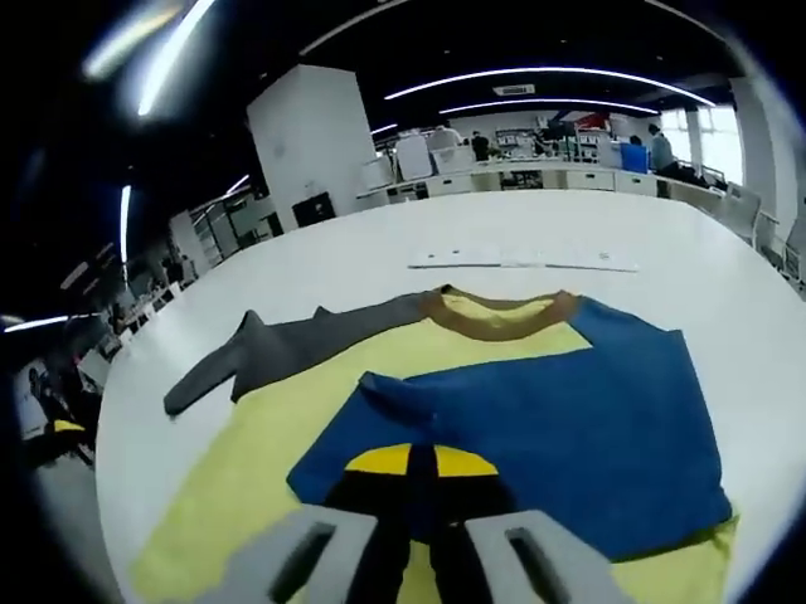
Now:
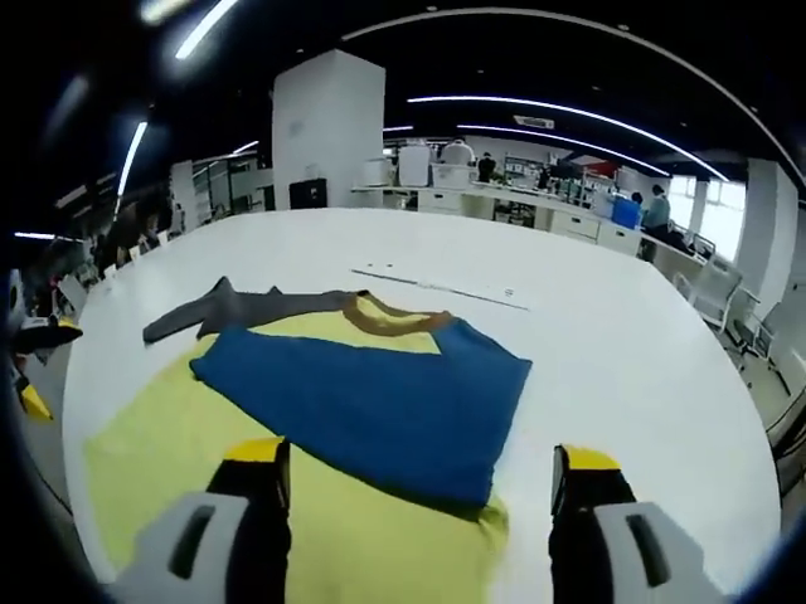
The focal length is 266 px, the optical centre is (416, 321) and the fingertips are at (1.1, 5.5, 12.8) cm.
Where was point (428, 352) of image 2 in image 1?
[578, 349]
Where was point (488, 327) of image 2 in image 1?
[611, 301]
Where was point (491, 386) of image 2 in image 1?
[666, 373]
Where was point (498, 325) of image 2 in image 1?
[619, 295]
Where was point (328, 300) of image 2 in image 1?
[401, 308]
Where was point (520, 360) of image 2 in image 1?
[669, 332]
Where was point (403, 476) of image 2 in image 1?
[638, 531]
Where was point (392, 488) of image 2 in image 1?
[629, 553]
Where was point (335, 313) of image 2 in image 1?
[423, 324]
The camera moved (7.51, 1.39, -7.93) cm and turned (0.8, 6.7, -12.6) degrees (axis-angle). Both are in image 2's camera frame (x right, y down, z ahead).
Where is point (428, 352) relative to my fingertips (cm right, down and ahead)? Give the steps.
In image 1: (578, 349)
Lens distortion: too large to triangulate
Estimated depth ≈ 24.8 cm
Right of the camera = (x - centre x) * depth / focal length = (428 - 416) * 24.8 / 266 = 1.1 cm
Down from the camera = (y - centre y) * depth / focal length = (352 - 321) * 24.8 / 266 = 2.9 cm
From the fingertips = (right, down, depth) - fingertips = (1.1, 2.9, 24.8) - (1.1, 5.5, 12.8) = (0.0, -2.6, 12.0) cm
Between the fingers? no
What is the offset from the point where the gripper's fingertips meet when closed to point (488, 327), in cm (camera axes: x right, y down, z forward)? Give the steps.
In image 1: (611, 301)
Lens distortion: too large to triangulate
Estimated depth ≈ 29.5 cm
Right of the camera = (x - centre x) * depth / focal length = (488 - 416) * 29.5 / 266 = 8.0 cm
Down from the camera = (y - centre y) * depth / focal length = (327 - 321) * 29.5 / 266 = 0.7 cm
From the fingertips = (right, down, depth) - fingertips = (8.0, 0.7, 29.5) - (1.1, 5.5, 12.8) = (6.9, -4.8, 16.7) cm
Between the fingers? no
